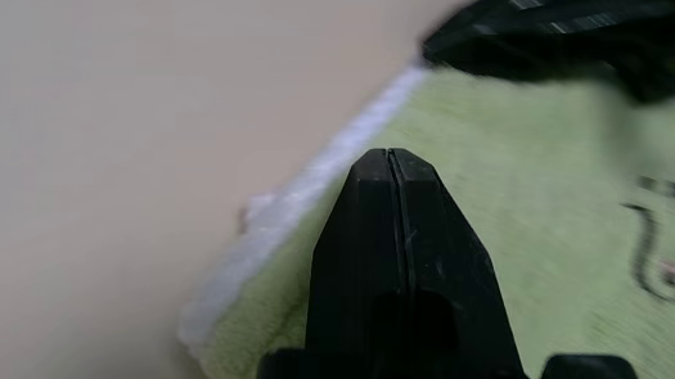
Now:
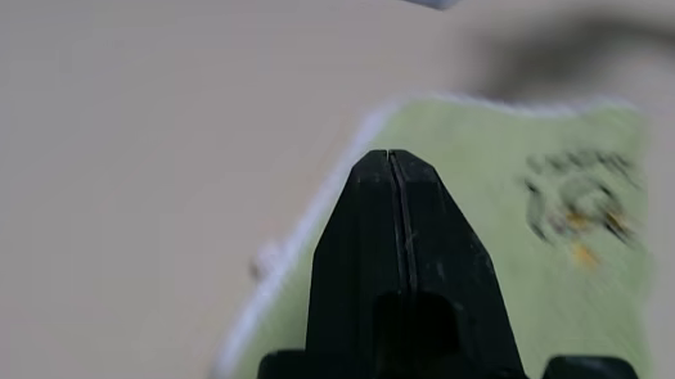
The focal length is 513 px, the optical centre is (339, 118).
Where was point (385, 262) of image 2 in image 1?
on the gripper
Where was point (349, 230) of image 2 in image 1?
on the gripper
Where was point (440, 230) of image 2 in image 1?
on the gripper
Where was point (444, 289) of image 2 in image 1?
on the gripper
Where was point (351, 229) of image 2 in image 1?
on the gripper
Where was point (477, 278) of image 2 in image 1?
on the gripper
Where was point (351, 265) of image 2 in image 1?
on the gripper
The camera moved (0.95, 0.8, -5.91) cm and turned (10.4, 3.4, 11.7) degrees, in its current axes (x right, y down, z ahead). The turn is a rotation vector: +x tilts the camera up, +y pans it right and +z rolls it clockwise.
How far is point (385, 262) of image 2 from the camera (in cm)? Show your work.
Match in image 1: it moves with the camera, so can't triangulate
Depth ≈ 8.6 cm
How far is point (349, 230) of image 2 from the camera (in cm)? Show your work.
Match in image 1: it moves with the camera, so can't triangulate
Depth ≈ 9.6 cm
